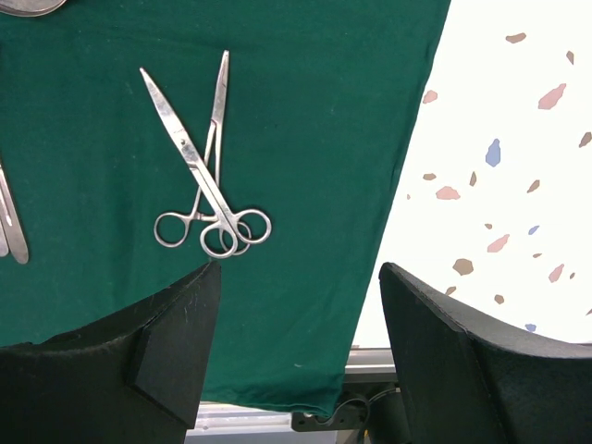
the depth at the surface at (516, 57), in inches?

Maybe 9.6 inches.

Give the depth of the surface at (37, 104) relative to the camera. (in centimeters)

The depth is 21.9 centimeters.

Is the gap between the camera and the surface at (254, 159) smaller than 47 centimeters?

yes

